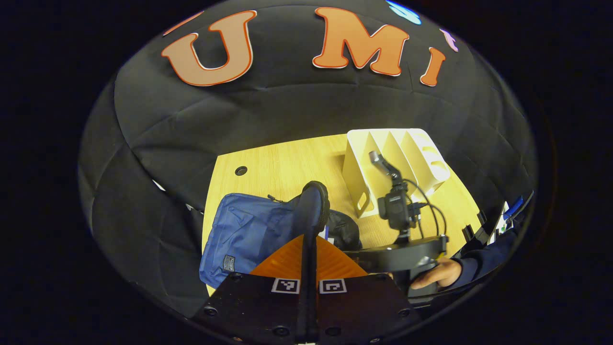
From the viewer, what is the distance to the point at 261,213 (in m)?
0.388

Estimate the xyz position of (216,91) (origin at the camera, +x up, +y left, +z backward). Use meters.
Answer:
(0.334, 0.314, -0.396)

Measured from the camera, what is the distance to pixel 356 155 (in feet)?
1.438

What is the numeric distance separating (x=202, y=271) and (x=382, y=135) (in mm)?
736

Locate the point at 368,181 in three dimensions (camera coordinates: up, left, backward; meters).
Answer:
(-0.027, -0.247, -0.568)

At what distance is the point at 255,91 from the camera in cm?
44.0

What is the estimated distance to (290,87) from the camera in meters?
0.457

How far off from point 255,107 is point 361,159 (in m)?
0.476

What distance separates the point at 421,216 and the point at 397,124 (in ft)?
1.931

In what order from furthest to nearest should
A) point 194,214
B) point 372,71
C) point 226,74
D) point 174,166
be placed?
point 194,214 → point 174,166 → point 372,71 → point 226,74

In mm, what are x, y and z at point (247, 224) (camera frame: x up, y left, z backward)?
(-145, 151, -363)

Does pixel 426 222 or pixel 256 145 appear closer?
pixel 426 222

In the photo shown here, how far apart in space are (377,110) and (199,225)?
49.51 inches

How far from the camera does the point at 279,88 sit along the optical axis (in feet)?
1.476

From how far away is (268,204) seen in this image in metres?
0.412

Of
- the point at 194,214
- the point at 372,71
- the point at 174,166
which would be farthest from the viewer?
the point at 194,214

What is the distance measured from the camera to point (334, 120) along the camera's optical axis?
65.2cm

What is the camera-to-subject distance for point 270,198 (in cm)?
53.0

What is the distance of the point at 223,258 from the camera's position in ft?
0.935

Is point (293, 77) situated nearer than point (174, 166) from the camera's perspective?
Yes

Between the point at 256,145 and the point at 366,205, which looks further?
the point at 256,145

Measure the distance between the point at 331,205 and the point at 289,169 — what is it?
241 mm

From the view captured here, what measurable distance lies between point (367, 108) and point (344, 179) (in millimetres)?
392
